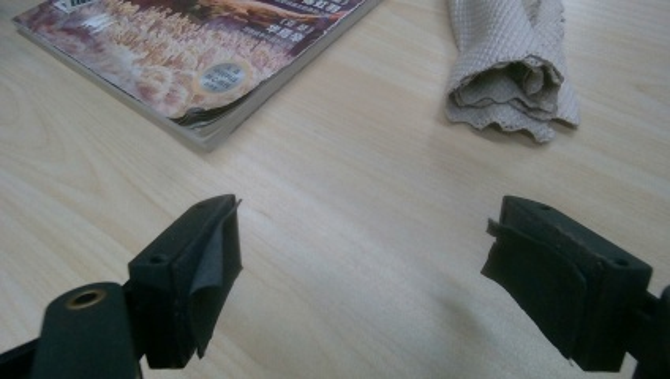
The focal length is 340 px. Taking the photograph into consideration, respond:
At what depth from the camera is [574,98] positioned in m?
0.164

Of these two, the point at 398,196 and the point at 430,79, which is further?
the point at 430,79

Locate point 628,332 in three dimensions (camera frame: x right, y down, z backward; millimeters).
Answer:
(54, 26, -63)

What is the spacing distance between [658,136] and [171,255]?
201 mm

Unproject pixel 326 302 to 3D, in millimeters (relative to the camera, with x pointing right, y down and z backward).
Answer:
(-3, 40, -123)

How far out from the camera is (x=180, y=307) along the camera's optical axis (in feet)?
0.206

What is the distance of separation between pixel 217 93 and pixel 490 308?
0.153 meters

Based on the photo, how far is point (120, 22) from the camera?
21.0 centimetres

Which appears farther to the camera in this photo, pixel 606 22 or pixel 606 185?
pixel 606 22

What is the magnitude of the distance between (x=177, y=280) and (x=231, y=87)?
13.2cm

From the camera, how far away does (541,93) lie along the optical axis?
0.156 meters

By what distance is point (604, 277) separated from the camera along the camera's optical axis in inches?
2.41

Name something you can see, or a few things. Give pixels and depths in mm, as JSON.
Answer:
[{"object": "cloth", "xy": [509, 63], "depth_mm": 139}]

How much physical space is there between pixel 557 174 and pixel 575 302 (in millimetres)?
97

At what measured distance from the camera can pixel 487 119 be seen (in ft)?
0.509

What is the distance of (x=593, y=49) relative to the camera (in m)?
0.186

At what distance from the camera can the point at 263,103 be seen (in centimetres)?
17.4

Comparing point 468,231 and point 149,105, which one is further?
point 149,105
